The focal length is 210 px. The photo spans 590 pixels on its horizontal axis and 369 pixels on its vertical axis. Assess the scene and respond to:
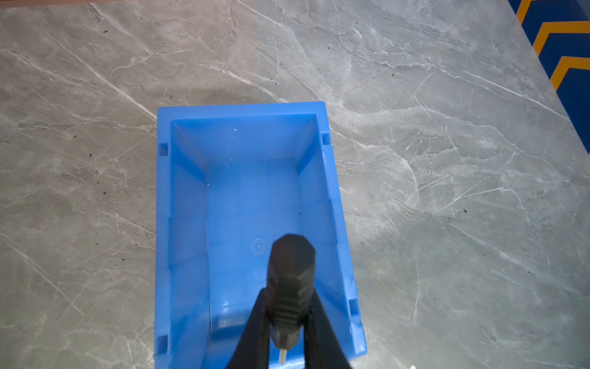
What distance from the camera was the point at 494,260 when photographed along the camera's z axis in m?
0.32

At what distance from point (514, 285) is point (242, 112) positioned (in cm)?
45.5

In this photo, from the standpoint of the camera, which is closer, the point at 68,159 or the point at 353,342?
the point at 353,342

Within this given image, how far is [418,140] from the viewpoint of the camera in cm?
34.5

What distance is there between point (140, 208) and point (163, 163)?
13.4 centimetres

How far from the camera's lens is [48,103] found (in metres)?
0.28

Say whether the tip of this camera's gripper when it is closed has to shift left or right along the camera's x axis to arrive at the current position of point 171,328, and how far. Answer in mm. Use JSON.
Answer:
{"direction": "left", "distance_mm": 86}

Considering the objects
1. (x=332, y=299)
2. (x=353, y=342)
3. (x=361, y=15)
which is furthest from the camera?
(x=361, y=15)

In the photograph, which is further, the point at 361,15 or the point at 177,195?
the point at 361,15

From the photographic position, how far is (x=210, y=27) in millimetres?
334

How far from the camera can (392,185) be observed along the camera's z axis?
0.32 meters

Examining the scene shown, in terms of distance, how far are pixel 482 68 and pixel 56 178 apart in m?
0.71

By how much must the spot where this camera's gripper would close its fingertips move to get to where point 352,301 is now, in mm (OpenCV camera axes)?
(54, 42, 77)

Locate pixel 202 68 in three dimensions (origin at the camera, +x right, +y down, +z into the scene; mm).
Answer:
(-131, -160, 316)

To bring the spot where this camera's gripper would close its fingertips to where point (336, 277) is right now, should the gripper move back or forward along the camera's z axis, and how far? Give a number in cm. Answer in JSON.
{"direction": "forward", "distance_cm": 9.0}

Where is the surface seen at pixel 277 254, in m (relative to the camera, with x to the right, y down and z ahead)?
(-0.004, 0.023, 0.071)

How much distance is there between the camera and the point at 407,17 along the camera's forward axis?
399 mm

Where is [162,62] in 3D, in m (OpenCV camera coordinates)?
(-0.189, -0.166, 0.309)

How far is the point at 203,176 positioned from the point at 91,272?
6.41 inches

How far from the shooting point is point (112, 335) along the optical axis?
9.12 inches

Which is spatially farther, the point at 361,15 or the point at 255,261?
the point at 361,15

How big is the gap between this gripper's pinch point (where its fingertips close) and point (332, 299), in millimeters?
124

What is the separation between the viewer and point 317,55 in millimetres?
351

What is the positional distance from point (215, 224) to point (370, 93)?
313 mm

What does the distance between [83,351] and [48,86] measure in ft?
1.04

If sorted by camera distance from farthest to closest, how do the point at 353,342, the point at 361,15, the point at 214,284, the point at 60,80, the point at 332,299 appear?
the point at 361,15
the point at 60,80
the point at 214,284
the point at 332,299
the point at 353,342

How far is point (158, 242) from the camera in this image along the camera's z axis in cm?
15.8
